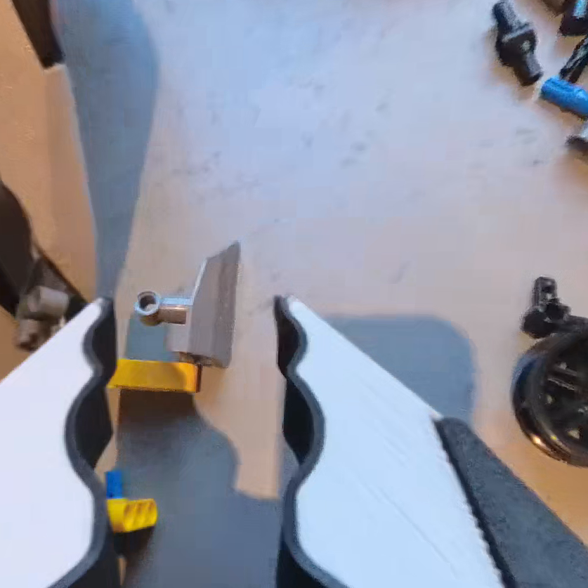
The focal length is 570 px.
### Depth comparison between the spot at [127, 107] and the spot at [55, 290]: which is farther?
The spot at [127, 107].

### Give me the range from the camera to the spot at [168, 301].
14.5 cm.

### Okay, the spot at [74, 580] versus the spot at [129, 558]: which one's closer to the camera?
The spot at [74, 580].

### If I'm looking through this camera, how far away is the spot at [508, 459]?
14.7 cm.

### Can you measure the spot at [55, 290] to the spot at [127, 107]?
7.7 cm.

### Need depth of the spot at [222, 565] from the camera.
14.6 cm.

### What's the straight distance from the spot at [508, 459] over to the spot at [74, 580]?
11.6 cm.

